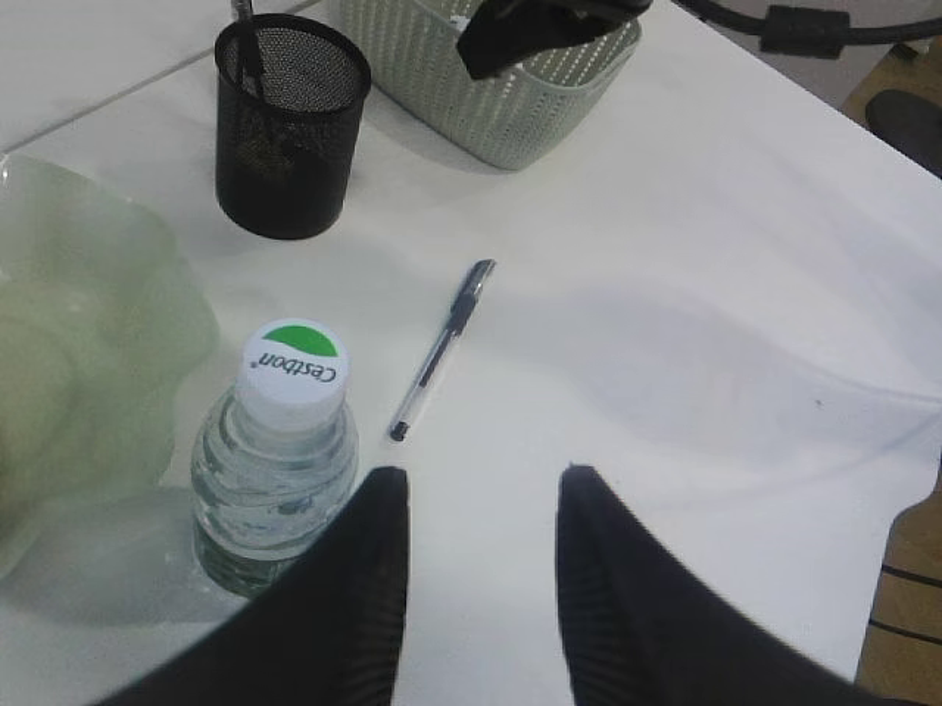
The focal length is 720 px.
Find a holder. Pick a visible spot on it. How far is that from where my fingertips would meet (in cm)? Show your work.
Where the fingertips would meet: pixel (485, 519), depth ≈ 12.0 cm
Holder: pixel (292, 125), depth ≈ 38.7 cm
Ahead = object depth − fingertip depth = 38.7 − 12.0 = 26.7 cm
Right of the fingertips ≈ -9.8 cm
Down from the fingertips ≈ -14.0 cm
Distance = √(ahead² + right² + down²) = √(26.7² + (-9.8)² + (-14.0)²) = 31.7 cm
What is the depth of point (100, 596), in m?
0.322
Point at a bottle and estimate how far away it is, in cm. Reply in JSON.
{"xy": [280, 455], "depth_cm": 22.8}
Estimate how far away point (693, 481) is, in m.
0.455
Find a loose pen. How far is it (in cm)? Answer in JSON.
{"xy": [442, 350], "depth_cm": 44.7}
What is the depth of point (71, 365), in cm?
37.1
